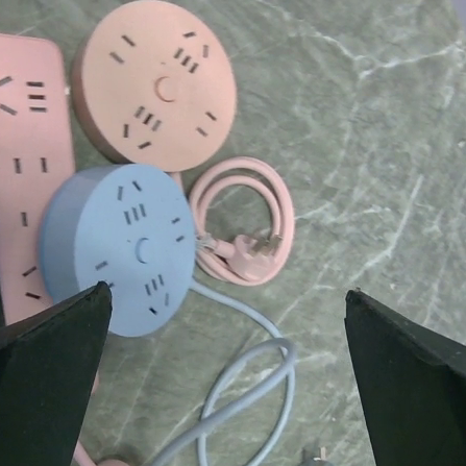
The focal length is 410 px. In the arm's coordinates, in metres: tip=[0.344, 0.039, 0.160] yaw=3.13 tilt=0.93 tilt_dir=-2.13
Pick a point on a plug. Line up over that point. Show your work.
Plug: pixel (250, 261)
Spot straight below the gripper: (134, 259)
Offset right in the picture ≈ 0.094 m
Offset up in the picture ≈ -0.011 m
Picture right, in the arm's axes = (cos(yaw), sin(yaw)) = (cos(3.13), sin(3.13)) = (-1.000, 0.012)
Picture up, in the arm's axes = (-sin(yaw), cos(yaw)) = (-0.012, -1.000)
Move = offset right * picture right + offset up * picture up = 0.094 * (-1.000, 0.012) + (-0.011) * (-0.012, -1.000) = (-0.094, 0.012) m
Target = tip + move = (0.344, 0.039) + (-0.094, 0.012) = (0.250, 0.051) m
Length of the move = sqrt((-0.094)^2 + 0.012^2) = 0.095 m
Lined up already (within 0.02 m)? 0.095 >= 0.02, so no
